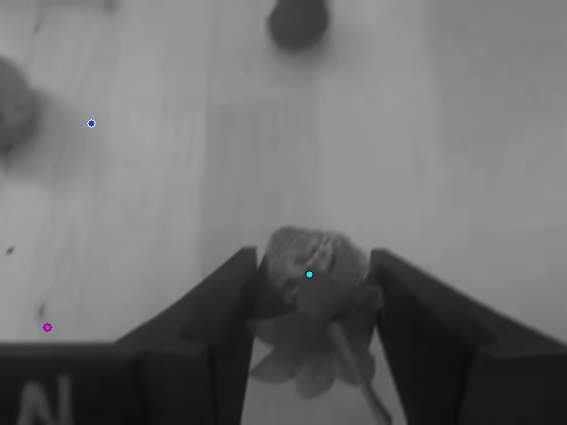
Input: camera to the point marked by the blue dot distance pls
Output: 17.0 centimetres or so.
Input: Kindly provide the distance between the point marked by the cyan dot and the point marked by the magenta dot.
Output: They're about 11.6 centimetres apart.
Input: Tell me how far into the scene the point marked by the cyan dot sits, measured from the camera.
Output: It's roughly 8.4 centimetres from the lens.
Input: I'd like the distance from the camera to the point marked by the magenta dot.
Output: I'd say 14.4 centimetres.
